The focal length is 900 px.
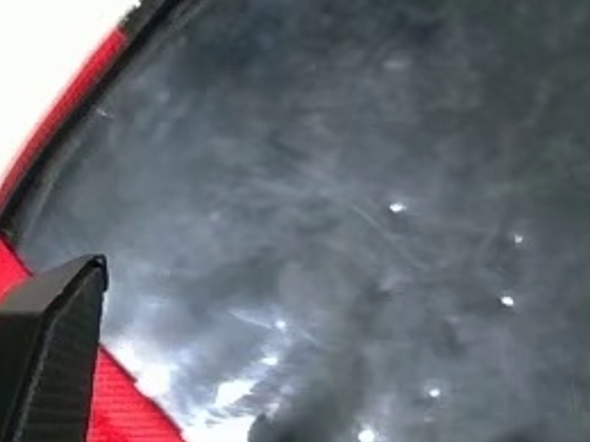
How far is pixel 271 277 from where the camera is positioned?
0.201 meters

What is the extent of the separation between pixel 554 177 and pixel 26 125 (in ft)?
0.417

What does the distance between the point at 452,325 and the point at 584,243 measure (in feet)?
0.114

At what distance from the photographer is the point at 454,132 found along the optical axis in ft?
0.682

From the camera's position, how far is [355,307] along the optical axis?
19.7 centimetres

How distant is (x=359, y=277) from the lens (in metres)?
0.199

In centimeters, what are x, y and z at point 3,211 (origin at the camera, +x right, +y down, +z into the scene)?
(-6.9, -0.2, 21.5)

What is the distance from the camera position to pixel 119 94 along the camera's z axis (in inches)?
8.68

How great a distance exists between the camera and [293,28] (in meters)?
0.221

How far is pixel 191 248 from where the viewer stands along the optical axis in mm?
207

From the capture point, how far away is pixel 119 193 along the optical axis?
213 mm

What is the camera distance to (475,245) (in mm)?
199

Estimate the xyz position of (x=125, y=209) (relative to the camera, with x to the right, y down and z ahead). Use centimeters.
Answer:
(-3.9, -0.3, 21.2)

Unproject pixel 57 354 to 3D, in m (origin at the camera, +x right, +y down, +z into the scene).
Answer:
(-0.027, 0.015, 0.103)

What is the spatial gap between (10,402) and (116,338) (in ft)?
0.372

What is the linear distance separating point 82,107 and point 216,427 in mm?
83

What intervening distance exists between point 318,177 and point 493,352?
0.186 feet
